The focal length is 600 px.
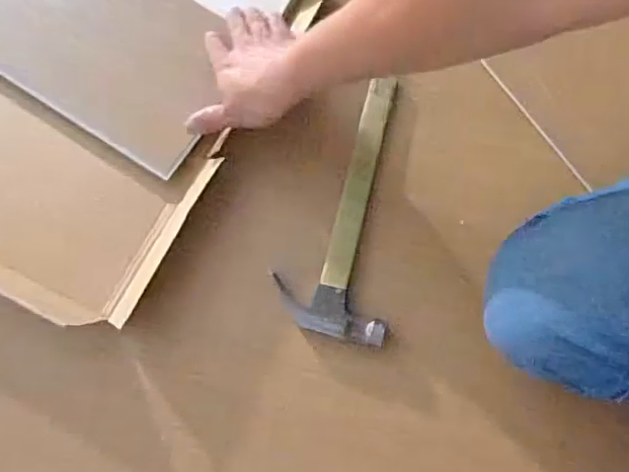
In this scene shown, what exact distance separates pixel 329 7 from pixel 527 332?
0.414 meters

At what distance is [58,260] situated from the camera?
64.2 centimetres

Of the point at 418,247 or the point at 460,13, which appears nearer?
the point at 460,13

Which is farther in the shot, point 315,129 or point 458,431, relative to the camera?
point 315,129

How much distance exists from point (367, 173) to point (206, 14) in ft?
0.807

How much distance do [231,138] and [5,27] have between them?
0.296 m

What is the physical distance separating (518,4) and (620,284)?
0.218 meters

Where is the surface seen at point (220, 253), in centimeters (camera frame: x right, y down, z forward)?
(-9.6, 1.8, 62.0)

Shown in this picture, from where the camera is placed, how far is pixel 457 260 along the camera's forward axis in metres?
0.605

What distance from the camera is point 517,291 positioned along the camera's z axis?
18.43 inches

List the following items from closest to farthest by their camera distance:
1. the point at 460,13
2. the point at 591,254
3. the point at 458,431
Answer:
1. the point at 460,13
2. the point at 591,254
3. the point at 458,431

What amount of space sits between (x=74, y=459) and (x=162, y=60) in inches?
16.31

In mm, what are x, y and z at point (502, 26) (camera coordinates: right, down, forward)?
(125, -139, 392)

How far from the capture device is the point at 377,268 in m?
0.604

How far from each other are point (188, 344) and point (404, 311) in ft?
0.721

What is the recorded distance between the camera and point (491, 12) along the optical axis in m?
0.383

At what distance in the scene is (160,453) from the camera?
0.589m

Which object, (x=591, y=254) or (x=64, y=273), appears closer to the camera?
(x=591, y=254)

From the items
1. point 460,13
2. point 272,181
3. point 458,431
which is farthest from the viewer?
point 272,181

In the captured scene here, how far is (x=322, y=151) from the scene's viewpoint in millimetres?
641

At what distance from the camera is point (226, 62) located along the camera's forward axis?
587 mm

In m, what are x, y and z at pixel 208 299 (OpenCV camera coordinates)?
(-0.108, 0.065, 0.618)

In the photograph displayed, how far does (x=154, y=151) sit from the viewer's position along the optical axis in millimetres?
634
